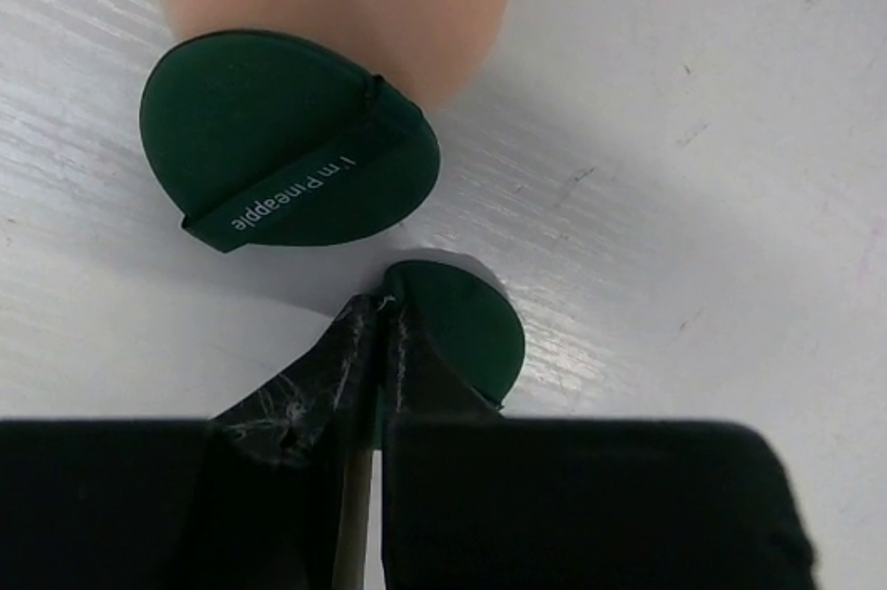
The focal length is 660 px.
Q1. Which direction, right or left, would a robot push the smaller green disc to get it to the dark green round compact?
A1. left

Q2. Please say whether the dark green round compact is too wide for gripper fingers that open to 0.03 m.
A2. yes

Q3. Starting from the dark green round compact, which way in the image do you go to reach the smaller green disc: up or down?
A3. down

